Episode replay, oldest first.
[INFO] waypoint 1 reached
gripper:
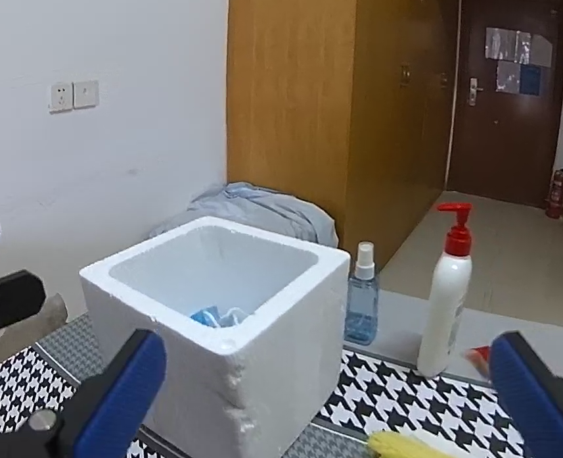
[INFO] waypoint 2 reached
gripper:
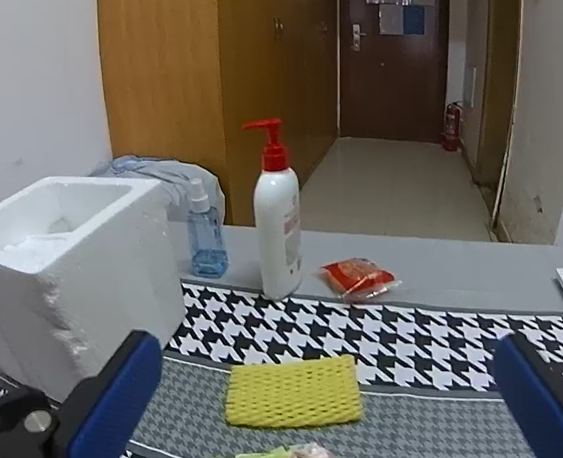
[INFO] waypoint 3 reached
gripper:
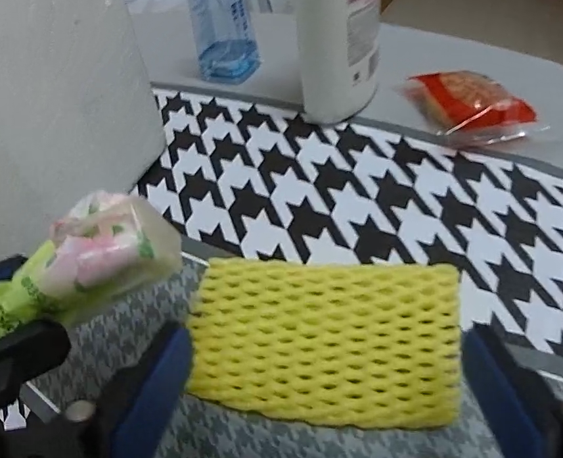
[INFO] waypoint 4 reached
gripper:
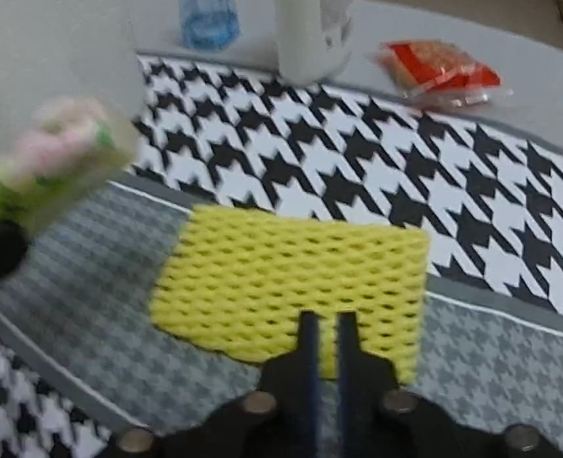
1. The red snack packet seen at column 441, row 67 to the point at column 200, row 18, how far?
0.193m
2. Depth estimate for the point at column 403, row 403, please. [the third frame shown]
0.133m
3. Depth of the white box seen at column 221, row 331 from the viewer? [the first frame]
0.254m
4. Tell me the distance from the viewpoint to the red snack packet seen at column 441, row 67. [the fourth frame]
0.232m
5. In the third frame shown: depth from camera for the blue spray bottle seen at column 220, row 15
0.265m
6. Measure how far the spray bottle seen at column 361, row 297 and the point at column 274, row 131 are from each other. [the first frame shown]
1.260m
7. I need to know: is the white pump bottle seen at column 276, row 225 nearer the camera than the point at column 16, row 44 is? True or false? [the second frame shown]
true
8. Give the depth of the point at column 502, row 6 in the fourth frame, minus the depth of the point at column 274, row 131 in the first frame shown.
0.324m
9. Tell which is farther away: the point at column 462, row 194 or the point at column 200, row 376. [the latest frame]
the point at column 462, row 194
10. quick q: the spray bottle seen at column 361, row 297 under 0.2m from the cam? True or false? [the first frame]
false
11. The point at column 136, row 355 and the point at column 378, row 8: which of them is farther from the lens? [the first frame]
the point at column 378, row 8
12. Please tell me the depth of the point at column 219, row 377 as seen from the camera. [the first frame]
0.244m
